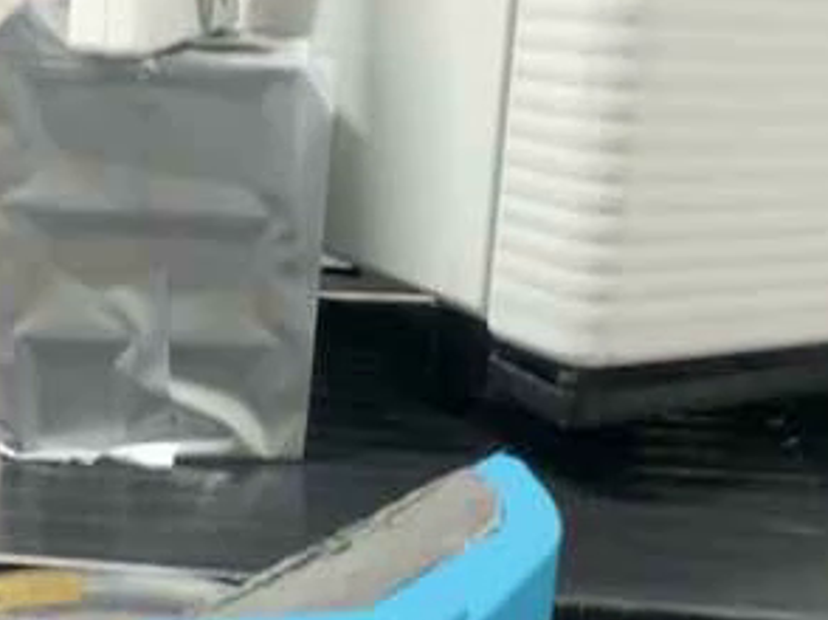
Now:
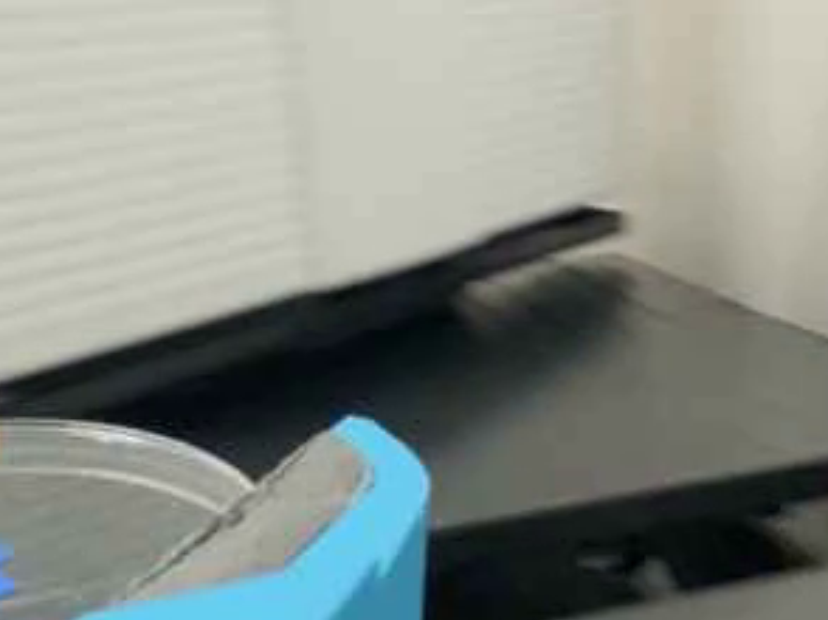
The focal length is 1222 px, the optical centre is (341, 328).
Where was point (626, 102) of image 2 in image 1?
out of view
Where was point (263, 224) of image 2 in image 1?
out of view
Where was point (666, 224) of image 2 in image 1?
out of view
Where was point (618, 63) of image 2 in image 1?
out of view
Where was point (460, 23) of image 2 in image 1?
out of view
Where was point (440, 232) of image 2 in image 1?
out of view
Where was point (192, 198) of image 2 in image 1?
out of view
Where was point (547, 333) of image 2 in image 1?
out of view
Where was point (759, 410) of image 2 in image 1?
out of view
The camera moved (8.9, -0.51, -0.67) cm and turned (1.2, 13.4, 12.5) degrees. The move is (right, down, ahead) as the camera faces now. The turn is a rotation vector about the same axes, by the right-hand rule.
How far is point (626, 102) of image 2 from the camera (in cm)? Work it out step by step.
In image 1: out of view, so can't triangulate
Depth ≈ 51.0 cm
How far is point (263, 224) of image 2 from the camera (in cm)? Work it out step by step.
In image 1: out of view, so can't triangulate
Depth ≈ 38.1 cm
